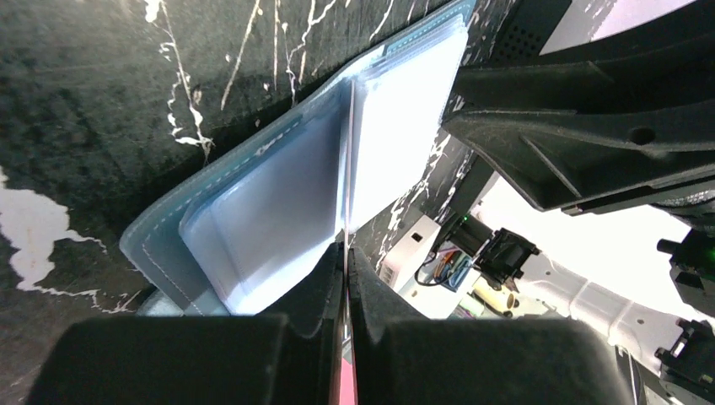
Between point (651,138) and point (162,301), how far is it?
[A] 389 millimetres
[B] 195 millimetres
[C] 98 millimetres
B
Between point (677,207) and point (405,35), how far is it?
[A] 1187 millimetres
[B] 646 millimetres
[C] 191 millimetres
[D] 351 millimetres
C
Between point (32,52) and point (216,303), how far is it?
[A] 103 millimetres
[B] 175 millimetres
A
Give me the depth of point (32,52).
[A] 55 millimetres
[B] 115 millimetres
A
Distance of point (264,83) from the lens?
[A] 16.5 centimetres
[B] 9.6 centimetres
B
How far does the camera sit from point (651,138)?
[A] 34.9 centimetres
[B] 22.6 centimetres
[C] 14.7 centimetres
C
